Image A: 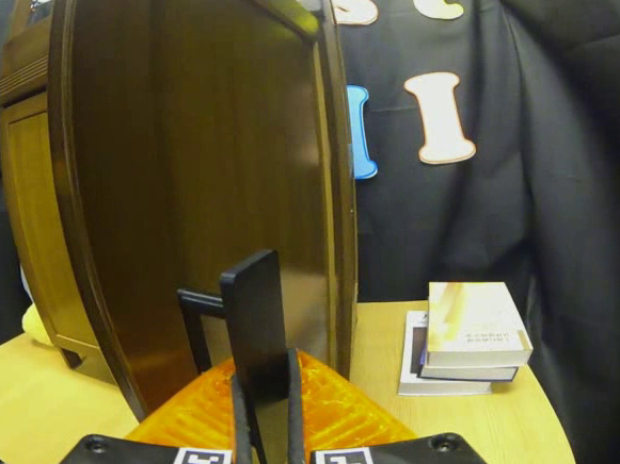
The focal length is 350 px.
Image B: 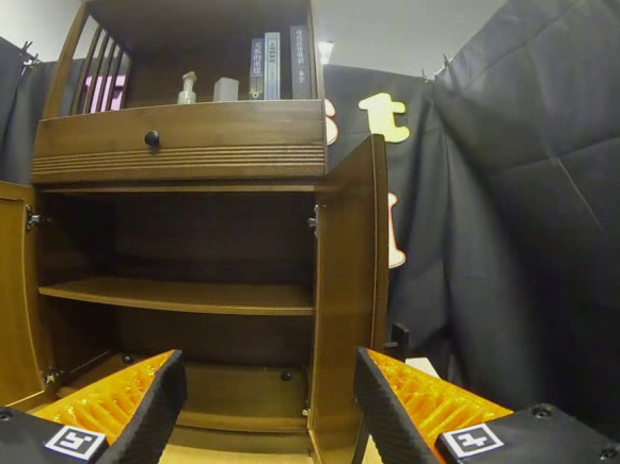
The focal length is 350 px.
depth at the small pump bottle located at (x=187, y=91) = 74 cm
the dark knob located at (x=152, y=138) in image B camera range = 49 cm
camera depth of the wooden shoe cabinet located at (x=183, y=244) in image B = 85 cm
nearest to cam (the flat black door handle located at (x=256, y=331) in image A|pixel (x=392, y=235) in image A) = The flat black door handle located at (x=256, y=331) in image A
